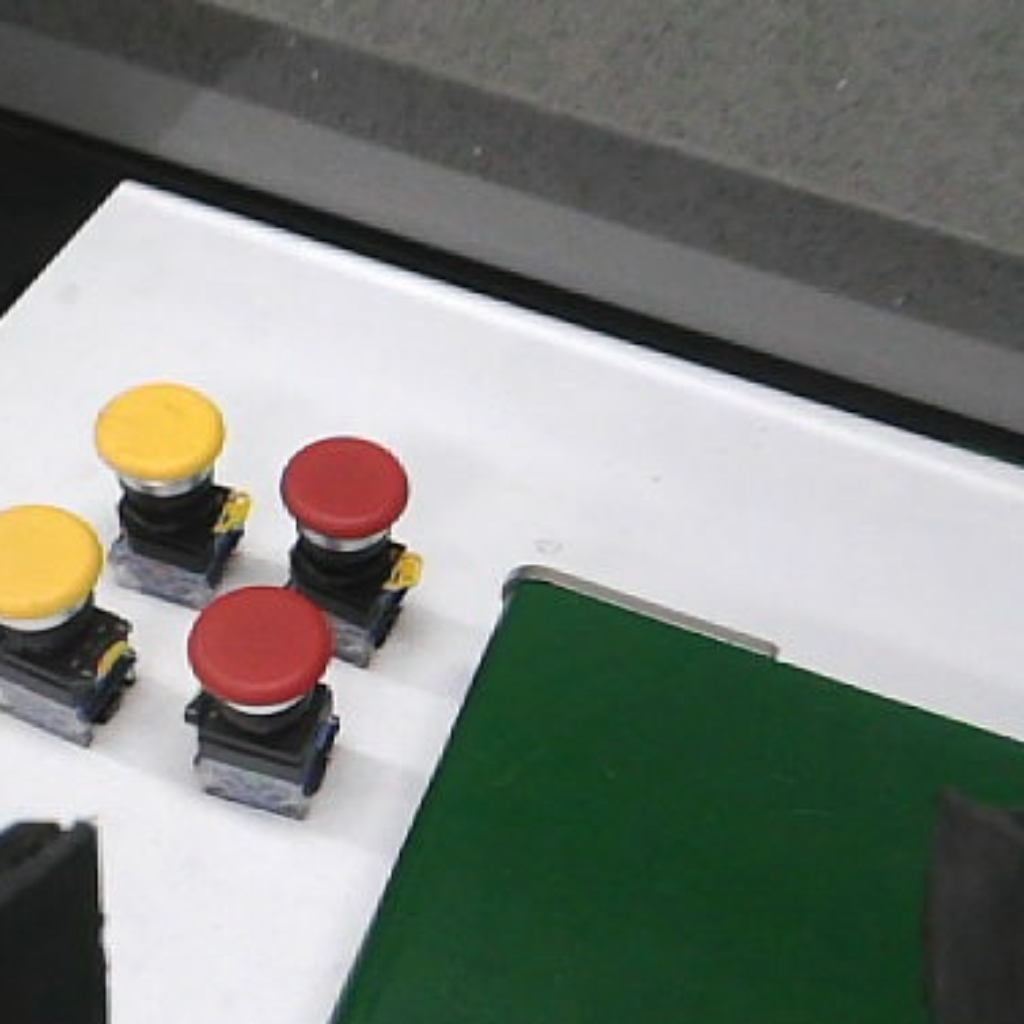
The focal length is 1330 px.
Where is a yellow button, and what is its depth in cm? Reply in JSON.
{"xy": [31, 558], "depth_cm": 36.2}
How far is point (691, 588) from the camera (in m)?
0.478
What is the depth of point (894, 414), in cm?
54.3
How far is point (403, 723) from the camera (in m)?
0.430
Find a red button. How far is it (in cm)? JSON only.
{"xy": [259, 645], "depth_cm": 35.4}
